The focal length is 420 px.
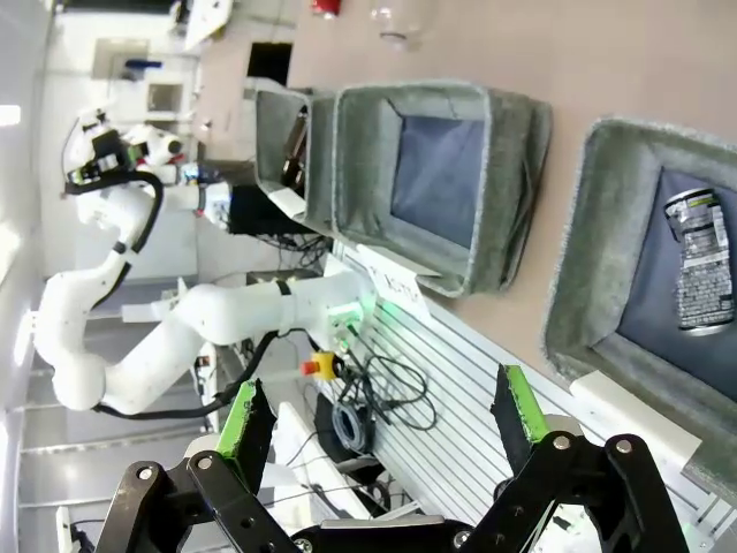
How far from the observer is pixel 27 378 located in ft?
10.56

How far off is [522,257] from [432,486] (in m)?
0.60

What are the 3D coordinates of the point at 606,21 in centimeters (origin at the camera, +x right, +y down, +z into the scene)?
(24.1, -26.6, 31.9)

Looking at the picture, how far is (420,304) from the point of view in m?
0.53

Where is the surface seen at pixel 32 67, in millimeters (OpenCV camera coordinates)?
(-3693, -2388, 3099)

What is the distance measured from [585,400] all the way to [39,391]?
457.4 cm

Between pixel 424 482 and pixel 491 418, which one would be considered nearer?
pixel 491 418

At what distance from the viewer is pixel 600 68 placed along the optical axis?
339 mm

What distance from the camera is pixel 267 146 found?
34.15 inches

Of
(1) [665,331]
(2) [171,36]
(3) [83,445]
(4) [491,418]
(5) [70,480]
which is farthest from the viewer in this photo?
(2) [171,36]

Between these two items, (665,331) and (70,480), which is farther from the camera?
(70,480)

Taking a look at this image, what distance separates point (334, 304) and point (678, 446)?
783 millimetres

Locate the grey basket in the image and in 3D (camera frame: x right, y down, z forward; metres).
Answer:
(570, 289), at (0.180, 0.005, 0.347)

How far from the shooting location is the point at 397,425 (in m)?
0.92

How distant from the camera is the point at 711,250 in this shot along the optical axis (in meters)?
0.24

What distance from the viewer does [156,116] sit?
442.8 cm

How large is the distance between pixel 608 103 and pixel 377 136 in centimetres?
35.6

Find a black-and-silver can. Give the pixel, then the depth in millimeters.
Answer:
(700,258), 251 millimeters

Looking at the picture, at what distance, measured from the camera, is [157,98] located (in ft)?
14.16
